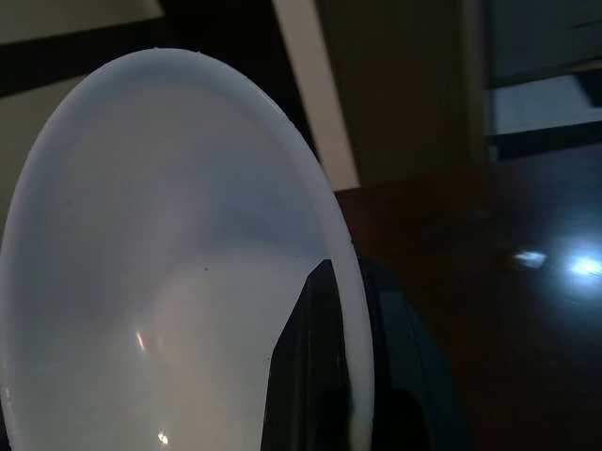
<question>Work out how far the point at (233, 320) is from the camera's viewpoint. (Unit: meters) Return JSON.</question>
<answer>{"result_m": 0.132}</answer>
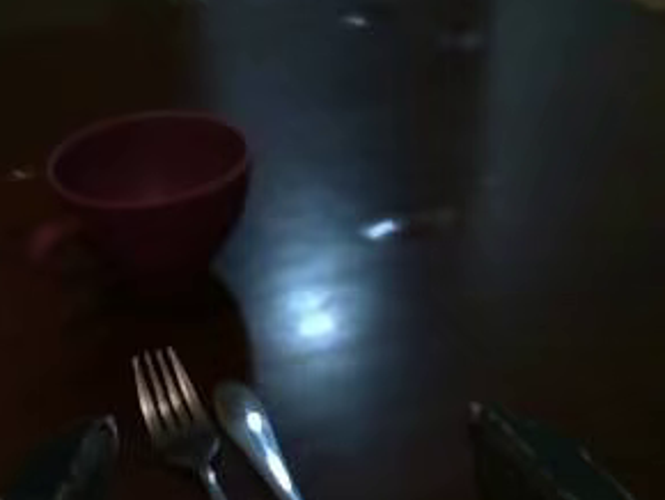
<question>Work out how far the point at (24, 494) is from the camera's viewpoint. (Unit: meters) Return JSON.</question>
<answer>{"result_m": 0.083}</answer>
